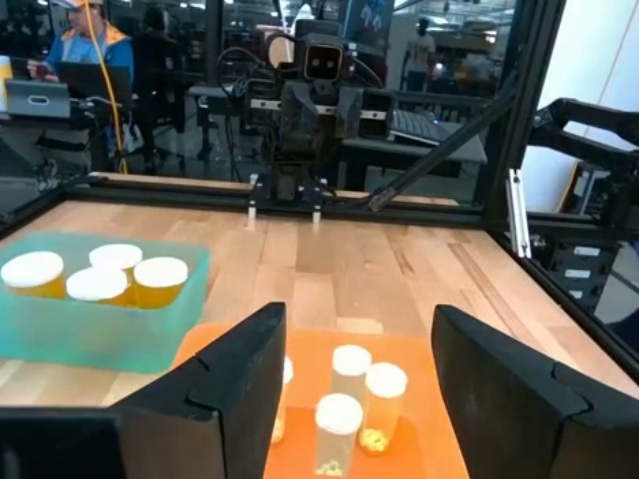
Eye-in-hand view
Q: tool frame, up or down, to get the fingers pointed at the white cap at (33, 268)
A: down
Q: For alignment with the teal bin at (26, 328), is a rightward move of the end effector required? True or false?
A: false
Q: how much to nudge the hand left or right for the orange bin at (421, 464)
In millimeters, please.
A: right by 61 mm
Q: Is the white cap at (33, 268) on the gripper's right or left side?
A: left
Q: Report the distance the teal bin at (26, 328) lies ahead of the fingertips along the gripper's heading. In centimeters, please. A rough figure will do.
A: 21 cm
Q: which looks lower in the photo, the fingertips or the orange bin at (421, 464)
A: the orange bin at (421, 464)
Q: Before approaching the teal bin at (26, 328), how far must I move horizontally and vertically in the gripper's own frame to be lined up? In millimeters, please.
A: left by 248 mm, down by 124 mm
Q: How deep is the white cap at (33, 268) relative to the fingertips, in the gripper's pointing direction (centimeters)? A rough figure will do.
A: 25 cm
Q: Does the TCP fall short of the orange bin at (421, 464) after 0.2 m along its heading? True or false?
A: false
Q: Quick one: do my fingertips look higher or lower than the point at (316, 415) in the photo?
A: higher
